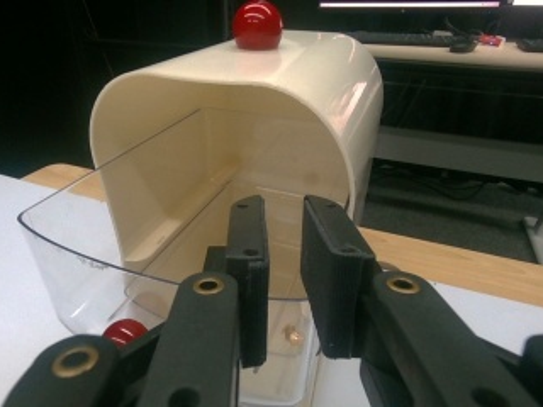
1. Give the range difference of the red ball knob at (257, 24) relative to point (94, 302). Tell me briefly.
About 0.049 m further away.
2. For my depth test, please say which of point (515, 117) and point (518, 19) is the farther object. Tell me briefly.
Point (515, 117) sits farther back.
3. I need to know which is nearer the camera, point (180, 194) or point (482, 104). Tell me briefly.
Point (180, 194) is nearer.
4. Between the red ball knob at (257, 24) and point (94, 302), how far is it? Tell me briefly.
approx 0.146 m
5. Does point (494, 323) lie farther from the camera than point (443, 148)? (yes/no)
No
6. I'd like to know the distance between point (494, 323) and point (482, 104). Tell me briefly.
Looks like 1.703 m.
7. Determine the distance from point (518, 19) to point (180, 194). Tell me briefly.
Somewhere around 1.470 m.
